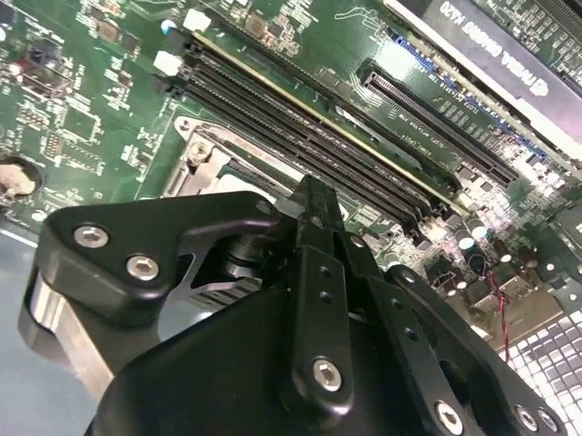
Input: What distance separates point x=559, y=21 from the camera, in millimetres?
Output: 141 millimetres, roughly.
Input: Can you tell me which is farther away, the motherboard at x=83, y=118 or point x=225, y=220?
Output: The motherboard at x=83, y=118 is deeper.
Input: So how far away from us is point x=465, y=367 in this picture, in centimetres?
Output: Somewhere near 9.1 centimetres.
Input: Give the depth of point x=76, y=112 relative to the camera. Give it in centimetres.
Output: It's roughly 17.8 centimetres from the lens.
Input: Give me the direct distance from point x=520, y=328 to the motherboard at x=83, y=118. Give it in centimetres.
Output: That's roughly 26.3 centimetres.
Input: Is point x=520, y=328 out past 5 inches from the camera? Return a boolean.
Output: true
